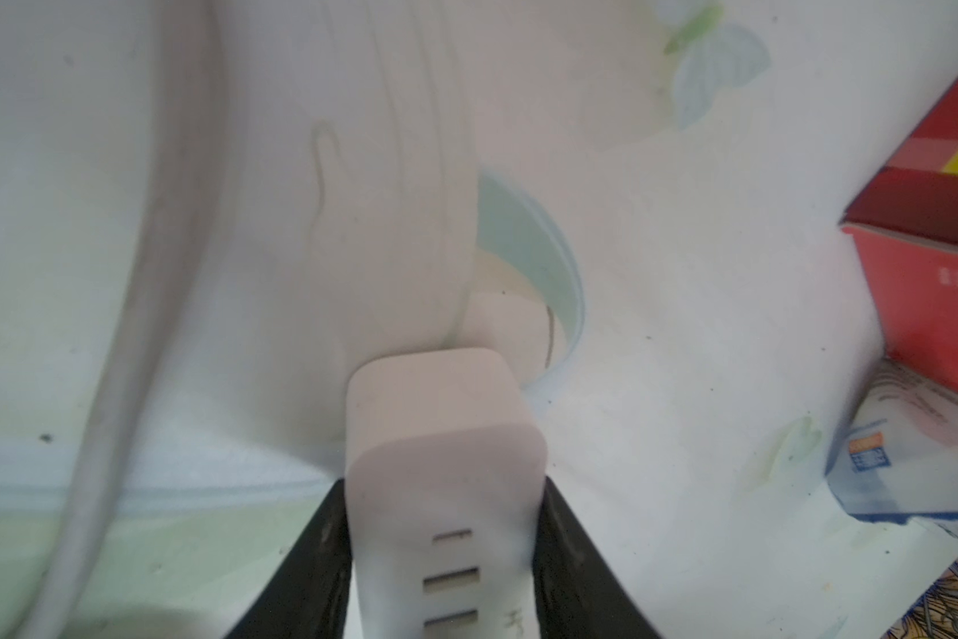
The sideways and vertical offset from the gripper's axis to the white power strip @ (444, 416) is 0.0 centimeters to the left and 3.4 centimeters up.
